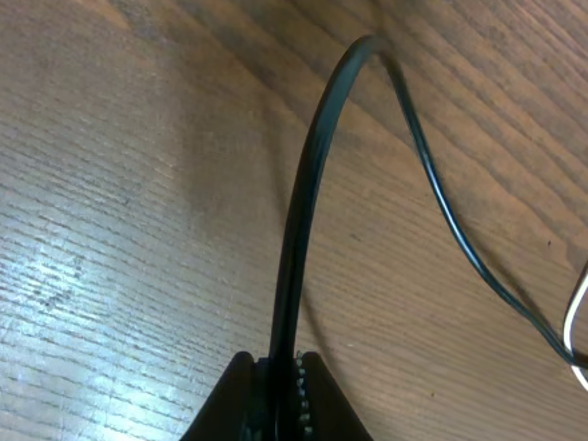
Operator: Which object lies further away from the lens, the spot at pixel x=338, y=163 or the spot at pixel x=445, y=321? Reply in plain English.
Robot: The spot at pixel x=445, y=321 lies farther out.
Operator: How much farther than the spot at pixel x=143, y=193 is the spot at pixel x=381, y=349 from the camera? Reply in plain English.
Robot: 4.4 centimetres more distance.
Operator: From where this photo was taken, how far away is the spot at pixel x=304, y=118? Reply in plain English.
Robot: 18.6 centimetres or so.
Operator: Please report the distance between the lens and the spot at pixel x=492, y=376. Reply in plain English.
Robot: Roughly 24.1 centimetres from the viewpoint.
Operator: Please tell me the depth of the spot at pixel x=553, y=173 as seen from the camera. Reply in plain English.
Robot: Looks like 22.6 centimetres.
